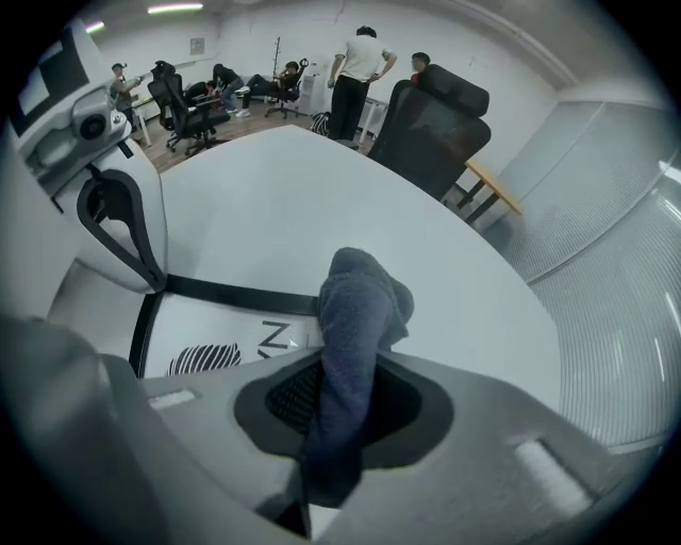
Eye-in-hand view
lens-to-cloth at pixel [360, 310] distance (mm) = 88
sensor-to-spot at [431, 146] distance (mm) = 621
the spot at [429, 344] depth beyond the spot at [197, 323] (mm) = 45
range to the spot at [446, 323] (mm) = 153
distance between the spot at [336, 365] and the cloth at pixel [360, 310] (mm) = 32
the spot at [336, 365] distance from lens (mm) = 74
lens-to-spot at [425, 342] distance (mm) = 137
